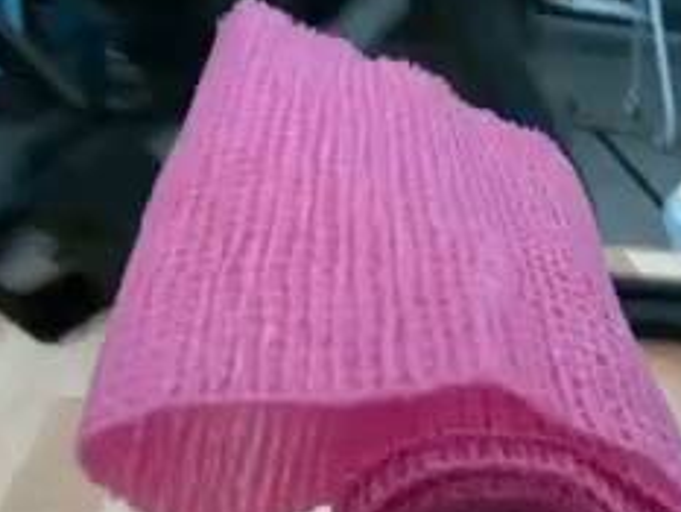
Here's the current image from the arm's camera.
I want to know how far pixel x=609, y=171 is from the camera. Use cm. No need to be exact. Don't use digits.

Three hundred seventy-seven centimetres

Quick check: how far is pixel x=609, y=171 from pixel x=232, y=487? Use cm. No need to be exact. Don't use digits.

Three hundred eighty-five centimetres

Roughly how far is pixel x=621, y=484 from pixel x=553, y=302 in the actual scene? Use cm. No need to be exact. Don't use digits.

Three centimetres

Distance from pixel x=615, y=86 to pixel x=331, y=416? Use cm. No need to be exact. Don't use digits.

Four hundred seventy-two centimetres

Pixel x=553, y=302 is how far from the camera? Use cm. No need to be exact. Don't use digits.

Eleven centimetres

Work out how far pixel x=331, y=416 is from the camera's viewpoint. Use cm. No need to be exact. Don't use digits.

Nine centimetres

Depth of pixel x=621, y=484 from the viewer? Use cm. No need to be exact. Don't use digits.

Eight centimetres

What's the camera's distance to pixel x=232, y=487? Use cm. No need to be exact. Don't use digits.

Ten centimetres

